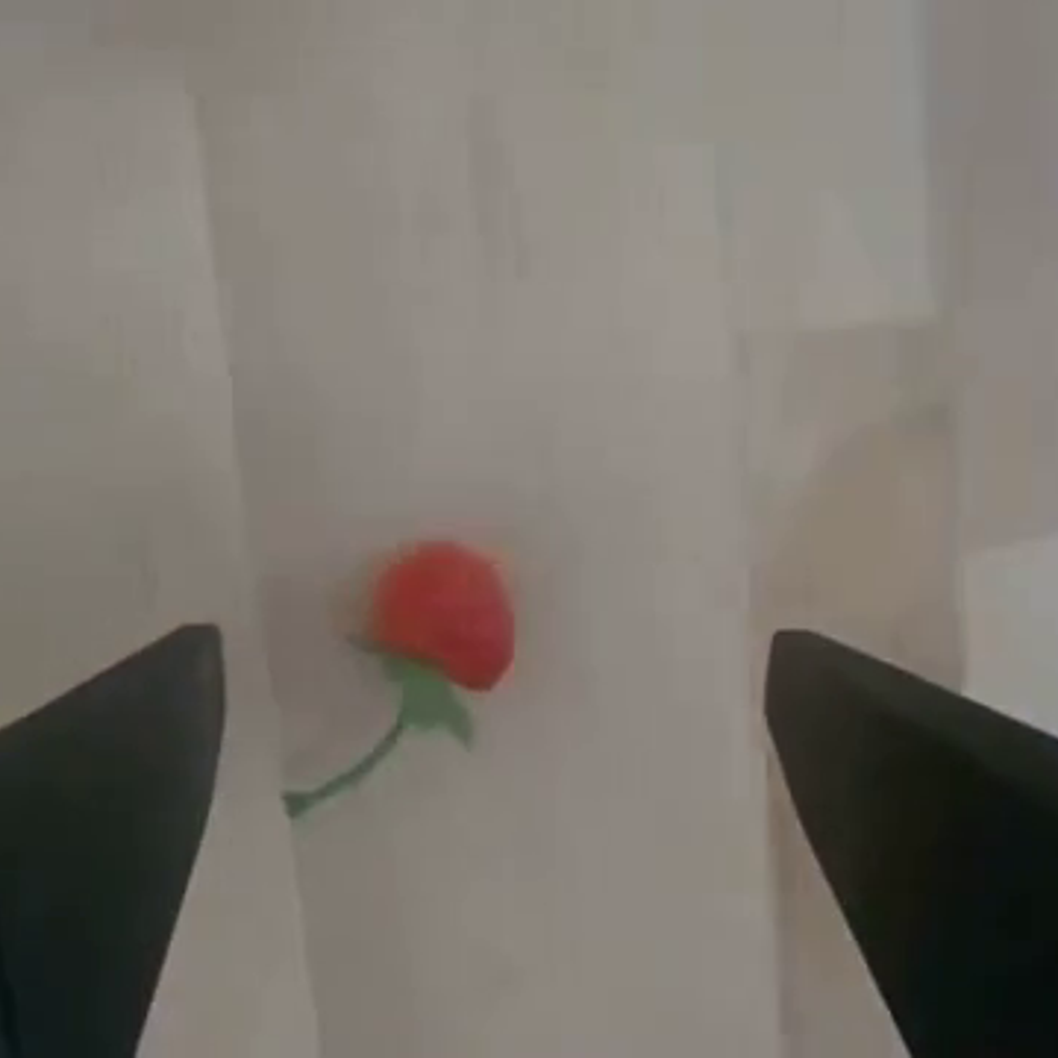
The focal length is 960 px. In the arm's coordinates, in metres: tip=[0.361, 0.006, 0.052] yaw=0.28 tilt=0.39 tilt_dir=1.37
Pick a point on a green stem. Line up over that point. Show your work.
Green stem: pixel (430, 700)
Spot straight below the gripper: (413, 627)
Gap right in the image ≈ 0.003 m
Gap up in the image ≈ -0.013 m
Image right, in the arm's axes = (cos(yaw), sin(yaw)) = (cos(0.28), sin(0.28)) = (0.961, 0.276)
Image up, in the arm's axes = (-sin(yaw), cos(yaw)) = (-0.276, 0.961)
Move = gap right × image right + gap up × image up = 0.003 × (0.961, 0.276) + (-0.013) × (-0.276, 0.961) = (0.006, -0.012) m
New position = tip + move = (0.361, 0.006) + (0.006, -0.012) = (0.367, -0.006) m
Length of the move = √(0.006² + (-0.012)²) = 0.013 m
Lined up before moving (within 0.02 m)? 0.013 < 0.02, so yes
